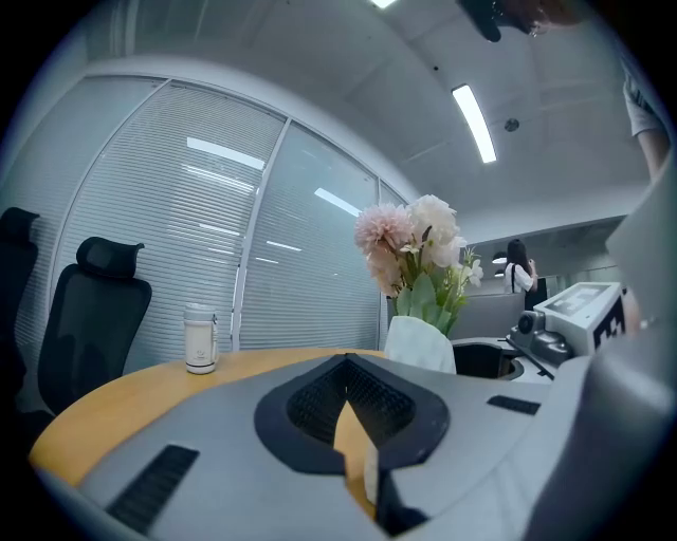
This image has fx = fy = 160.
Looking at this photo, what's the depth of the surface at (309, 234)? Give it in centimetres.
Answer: 99.6 centimetres
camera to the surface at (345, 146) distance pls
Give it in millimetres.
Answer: 1355 millimetres
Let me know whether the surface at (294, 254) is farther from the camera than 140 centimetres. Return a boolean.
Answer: false
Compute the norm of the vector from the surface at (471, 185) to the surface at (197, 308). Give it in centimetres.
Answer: 423.5 centimetres
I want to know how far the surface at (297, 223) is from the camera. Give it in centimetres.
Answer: 95.1 centimetres
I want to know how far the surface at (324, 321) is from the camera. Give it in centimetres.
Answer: 98.4 centimetres
